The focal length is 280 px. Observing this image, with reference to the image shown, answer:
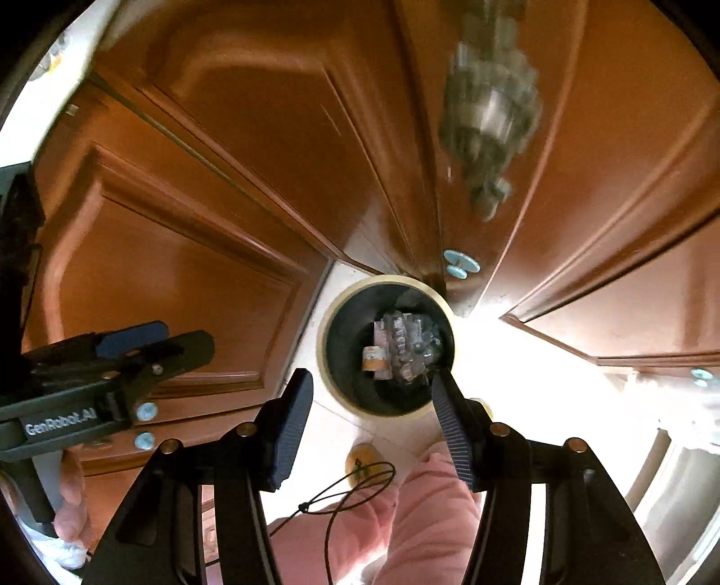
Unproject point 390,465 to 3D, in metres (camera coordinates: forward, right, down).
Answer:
(0.642, 0.064, 0.411)

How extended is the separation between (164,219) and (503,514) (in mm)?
464

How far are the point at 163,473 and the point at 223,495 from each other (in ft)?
0.078

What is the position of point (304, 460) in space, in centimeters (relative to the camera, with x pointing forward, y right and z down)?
(74.2, -18.8, 46.3)

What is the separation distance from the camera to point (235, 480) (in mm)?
59

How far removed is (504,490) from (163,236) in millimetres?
463

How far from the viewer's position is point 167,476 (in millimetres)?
56

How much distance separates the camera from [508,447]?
2.78 inches

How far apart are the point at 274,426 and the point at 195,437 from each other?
0.592 m

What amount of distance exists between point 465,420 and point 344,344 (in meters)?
0.546

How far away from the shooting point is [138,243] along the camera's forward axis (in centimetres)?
28.8

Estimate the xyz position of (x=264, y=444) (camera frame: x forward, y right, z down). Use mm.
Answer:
(76, -32, 43)

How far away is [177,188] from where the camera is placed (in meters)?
0.307

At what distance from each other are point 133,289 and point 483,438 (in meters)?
0.452

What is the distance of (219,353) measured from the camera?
54.2 cm

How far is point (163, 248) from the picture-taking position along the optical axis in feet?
1.097

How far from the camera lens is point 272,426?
8.4 cm

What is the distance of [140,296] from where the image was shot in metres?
0.320
